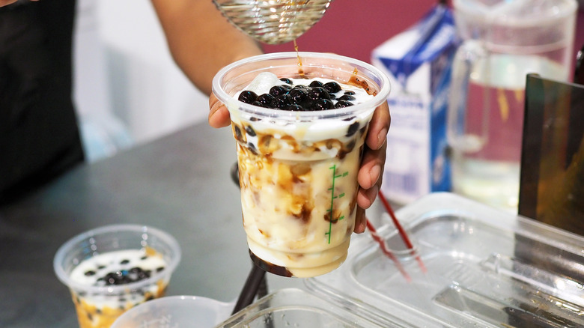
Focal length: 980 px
Q: how far between the cup rim @ column 301, row 114 and the milk carton @ column 418, row 105
[A] 846 mm [B] 273 mm [C] 580 mm [D] 398 mm
A: D
Q: Report the depth value at the cup rim @ column 301, row 114.
[A] 909 mm [B] 313 mm [C] 534 mm [D] 1548 mm
A: C
Q: I'd like to know how much farther the point at column 32, row 168 is than the point at column 507, row 268 from where the camera is.
[A] 3242 mm [B] 374 mm [C] 1578 mm [D] 768 mm
A: B
Q: depth of the milk carton @ column 418, row 105
[A] 1783 mm [B] 914 mm
A: B
Q: Which lies at the greater depth: the point at column 59, row 95 or the point at column 224, row 218?
[A] the point at column 59, row 95 [B] the point at column 224, row 218
A: A
